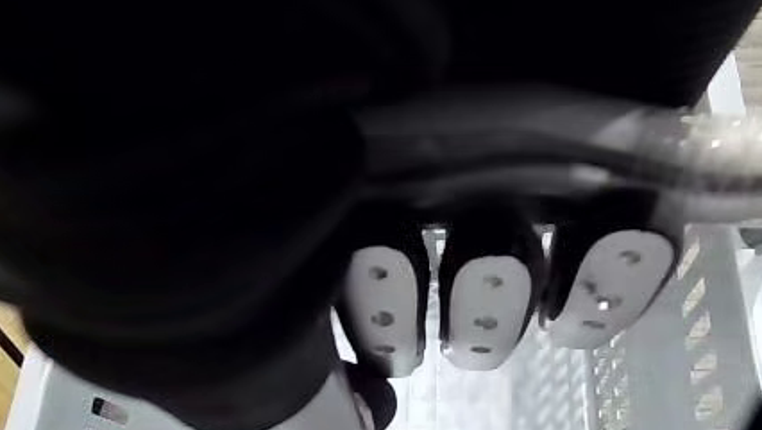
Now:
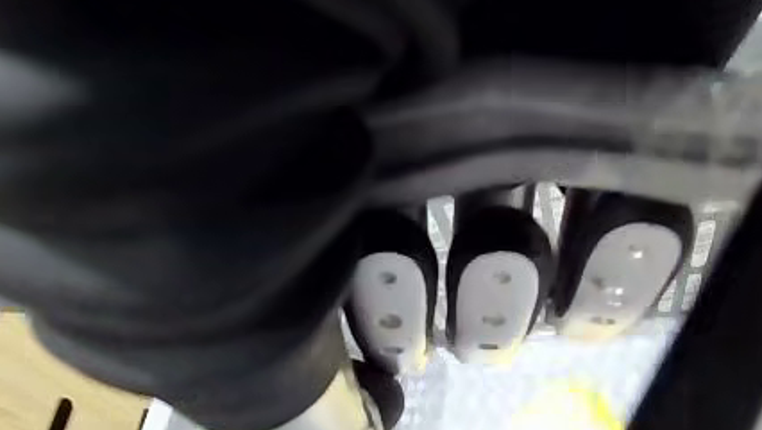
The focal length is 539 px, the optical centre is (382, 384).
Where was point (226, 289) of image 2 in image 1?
on the gripper
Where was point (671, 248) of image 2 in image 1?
on the gripper
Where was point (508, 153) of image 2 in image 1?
on the gripper
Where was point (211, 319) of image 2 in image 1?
on the gripper
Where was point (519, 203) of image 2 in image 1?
on the gripper
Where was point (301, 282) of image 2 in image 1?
on the gripper
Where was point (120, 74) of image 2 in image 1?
on the gripper
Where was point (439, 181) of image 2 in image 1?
on the gripper
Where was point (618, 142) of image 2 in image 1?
on the gripper
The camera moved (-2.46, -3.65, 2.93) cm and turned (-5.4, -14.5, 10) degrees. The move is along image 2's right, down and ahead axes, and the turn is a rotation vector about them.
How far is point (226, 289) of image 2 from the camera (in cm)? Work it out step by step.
In image 1: it moves with the camera, so can't triangulate
Depth by eye ≈ 5.7 cm
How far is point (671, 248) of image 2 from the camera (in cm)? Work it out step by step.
In image 1: it moves with the camera, so can't triangulate
Depth by eye ≈ 8.1 cm
